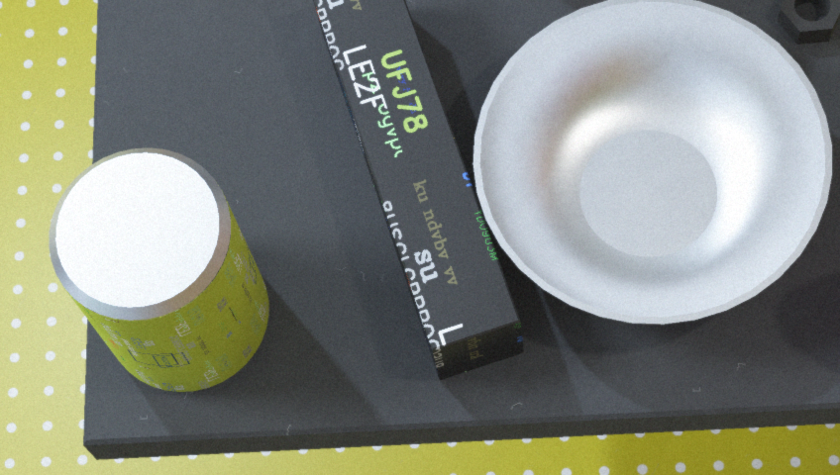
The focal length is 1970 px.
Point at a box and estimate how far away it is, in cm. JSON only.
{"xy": [421, 184], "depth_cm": 85.2}
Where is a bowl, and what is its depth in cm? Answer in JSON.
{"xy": [653, 159], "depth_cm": 89.2}
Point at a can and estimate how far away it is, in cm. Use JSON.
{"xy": [160, 268], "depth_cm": 77.8}
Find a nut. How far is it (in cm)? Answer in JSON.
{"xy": [809, 28], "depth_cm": 89.8}
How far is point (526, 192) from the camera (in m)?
0.879
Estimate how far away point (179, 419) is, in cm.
87.0
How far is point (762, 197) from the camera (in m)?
0.873
